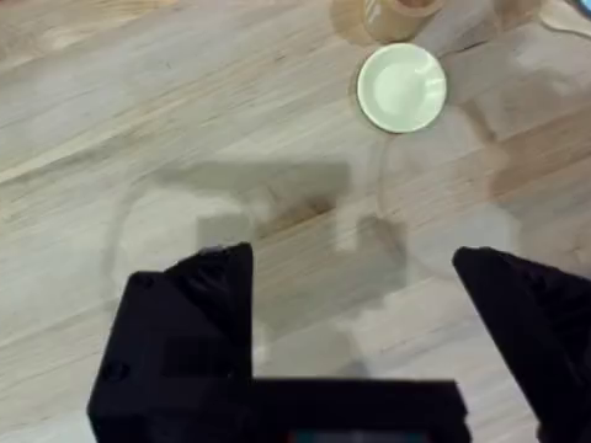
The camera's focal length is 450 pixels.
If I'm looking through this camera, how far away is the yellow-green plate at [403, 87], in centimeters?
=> 41.6 cm
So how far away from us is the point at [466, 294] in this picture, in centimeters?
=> 43.2 cm
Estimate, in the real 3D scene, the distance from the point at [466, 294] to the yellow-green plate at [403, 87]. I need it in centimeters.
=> 19.8 cm
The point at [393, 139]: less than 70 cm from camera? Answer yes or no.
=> yes
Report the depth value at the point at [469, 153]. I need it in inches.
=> 16.9 in
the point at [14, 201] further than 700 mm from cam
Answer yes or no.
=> no
